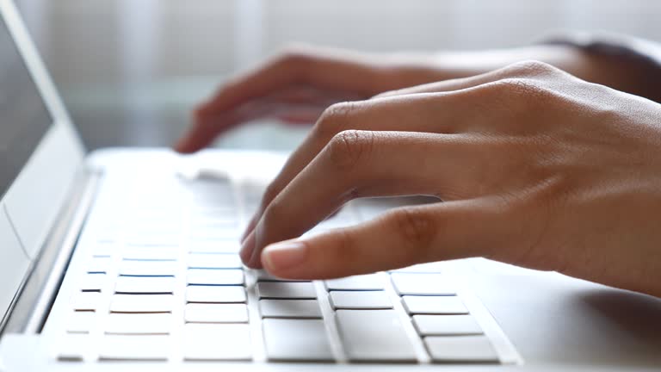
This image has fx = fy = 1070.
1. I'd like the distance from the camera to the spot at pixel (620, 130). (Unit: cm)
Its depth is about 29.5 centimetres.
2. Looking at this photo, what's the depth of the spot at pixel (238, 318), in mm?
About 266 millimetres from the camera.
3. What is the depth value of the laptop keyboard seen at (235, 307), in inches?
Roughly 10.7 inches from the viewpoint.
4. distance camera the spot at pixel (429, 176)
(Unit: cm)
29.1 centimetres, roughly.
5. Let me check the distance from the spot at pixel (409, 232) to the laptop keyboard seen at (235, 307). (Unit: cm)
Roughly 4.8 centimetres.
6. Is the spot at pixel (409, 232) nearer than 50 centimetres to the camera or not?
Yes.
